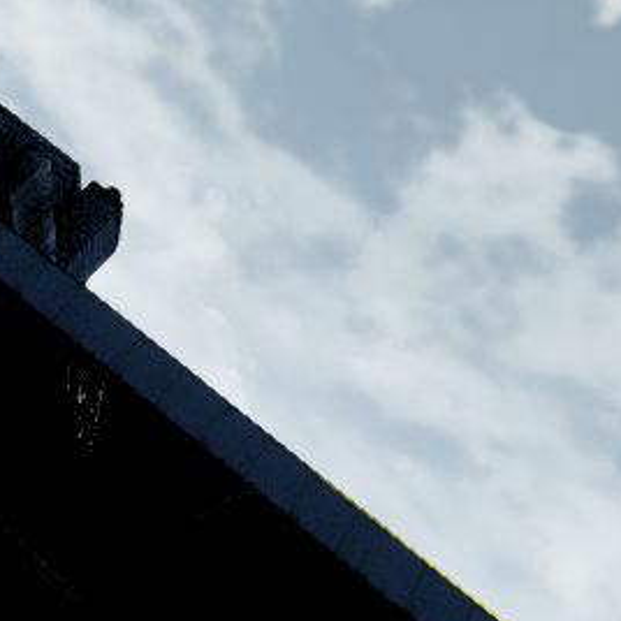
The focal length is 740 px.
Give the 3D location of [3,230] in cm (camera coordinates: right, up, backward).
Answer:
(-267, 69, -629)

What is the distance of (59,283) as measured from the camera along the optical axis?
630 cm

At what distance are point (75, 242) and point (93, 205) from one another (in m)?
0.76

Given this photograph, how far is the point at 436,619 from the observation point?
21.1 feet

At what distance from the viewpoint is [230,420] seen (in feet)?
21.0

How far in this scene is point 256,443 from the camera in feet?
21.0

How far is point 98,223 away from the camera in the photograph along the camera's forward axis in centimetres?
1270

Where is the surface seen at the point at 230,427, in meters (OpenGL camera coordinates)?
(-0.67, -0.91, -6.38)

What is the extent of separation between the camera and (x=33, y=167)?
7.89 meters

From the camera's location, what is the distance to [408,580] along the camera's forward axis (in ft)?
21.2

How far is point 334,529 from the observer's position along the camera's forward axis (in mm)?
6398

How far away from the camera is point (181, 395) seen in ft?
20.8

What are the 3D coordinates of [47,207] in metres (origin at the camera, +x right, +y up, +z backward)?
(-3.29, 1.27, -9.00)

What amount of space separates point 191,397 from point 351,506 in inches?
60.7
